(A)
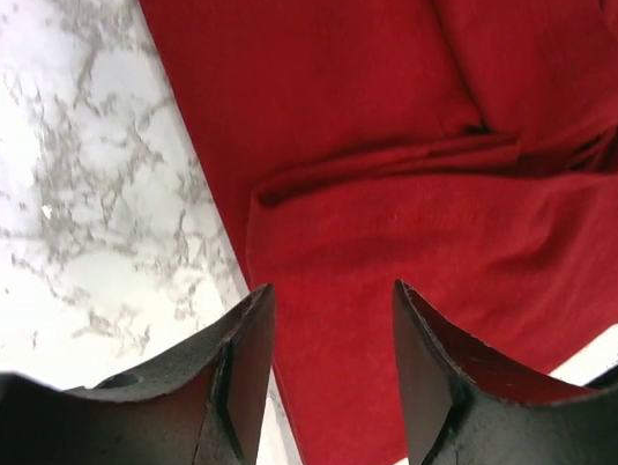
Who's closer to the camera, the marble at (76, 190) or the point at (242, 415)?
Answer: The point at (242, 415).
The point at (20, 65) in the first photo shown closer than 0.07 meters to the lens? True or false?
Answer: False.
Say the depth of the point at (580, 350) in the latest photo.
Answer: 0.308 meters.
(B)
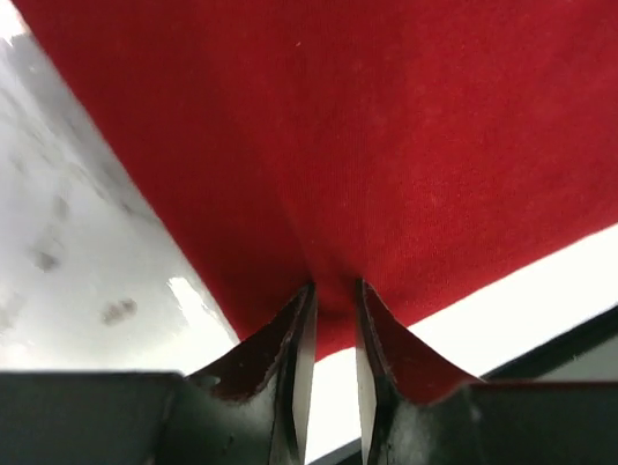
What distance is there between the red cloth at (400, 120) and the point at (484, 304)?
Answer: 0.110 meters.
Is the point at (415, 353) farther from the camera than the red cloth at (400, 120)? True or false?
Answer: False.
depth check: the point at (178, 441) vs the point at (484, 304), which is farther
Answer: The point at (484, 304).
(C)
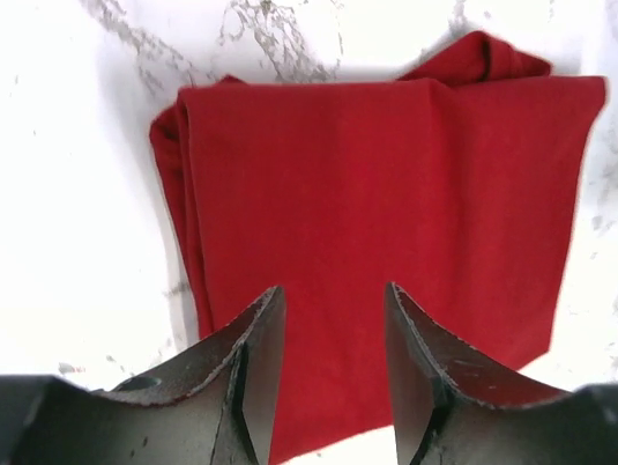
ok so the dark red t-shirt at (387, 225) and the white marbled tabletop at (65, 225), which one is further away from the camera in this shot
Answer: The dark red t-shirt.
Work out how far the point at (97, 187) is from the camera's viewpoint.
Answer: 0.201 meters.
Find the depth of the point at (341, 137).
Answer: 0.215 meters.
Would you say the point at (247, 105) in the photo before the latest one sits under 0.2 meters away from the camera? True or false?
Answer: True.
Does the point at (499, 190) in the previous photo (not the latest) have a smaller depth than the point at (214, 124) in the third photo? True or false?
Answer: True.
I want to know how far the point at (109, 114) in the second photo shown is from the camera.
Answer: 0.102 meters.
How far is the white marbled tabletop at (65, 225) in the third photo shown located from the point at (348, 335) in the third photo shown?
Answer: 0.154 meters.
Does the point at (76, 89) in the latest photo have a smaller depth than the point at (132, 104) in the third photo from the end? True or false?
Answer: False.
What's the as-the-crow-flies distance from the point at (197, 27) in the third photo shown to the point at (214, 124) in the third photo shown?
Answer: 0.045 meters.
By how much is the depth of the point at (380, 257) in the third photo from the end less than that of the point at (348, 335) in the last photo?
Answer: 0.055 meters.
